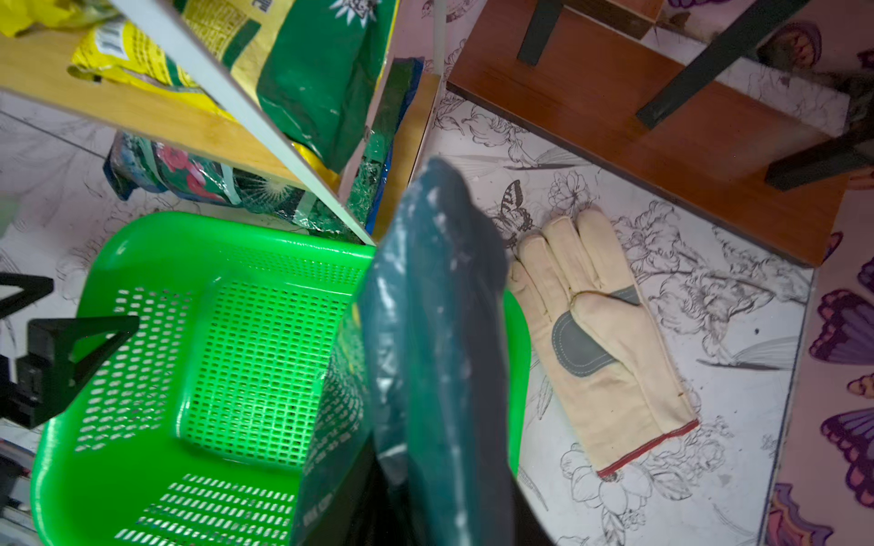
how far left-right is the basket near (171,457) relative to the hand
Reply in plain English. Seen from the wrist camera, the basket near (171,457) is offset from the fingertips by 27.1 centimetres to the left.
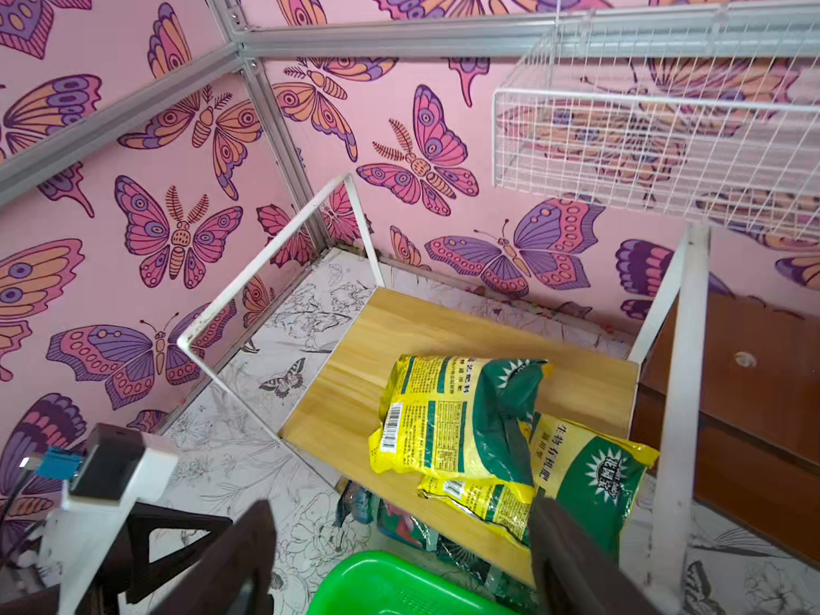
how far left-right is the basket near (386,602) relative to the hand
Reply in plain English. Seen from the wrist camera, the basket near (386,602) is offset from the fingertips by 2.3 centimetres to the left.
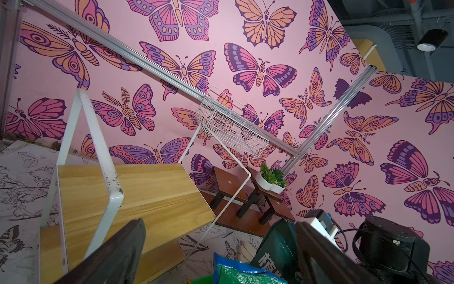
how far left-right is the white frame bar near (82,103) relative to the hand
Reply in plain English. Seen from the wrist camera, the white frame bar near (82,103) is offset from the fingertips by 18.5 centimetres to the left.
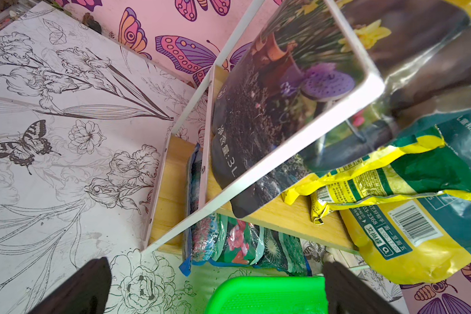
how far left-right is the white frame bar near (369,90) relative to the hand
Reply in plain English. Seen from the wrist camera, the white frame bar near (369,90) is offset from the fingertips by 6.9 centimetres to the right.
